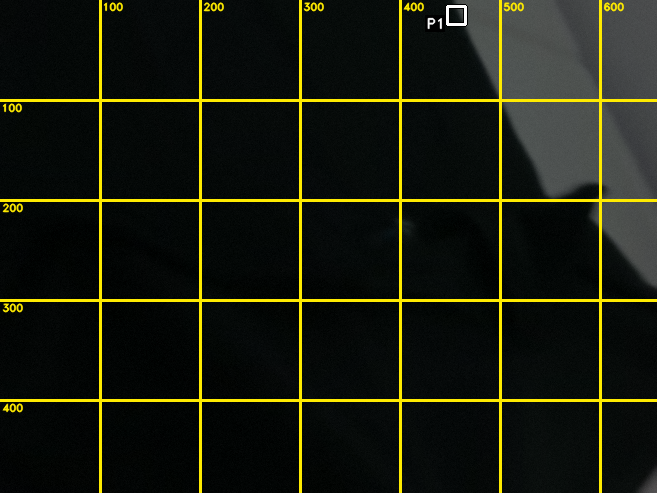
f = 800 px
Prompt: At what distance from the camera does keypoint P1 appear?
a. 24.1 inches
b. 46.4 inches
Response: a.

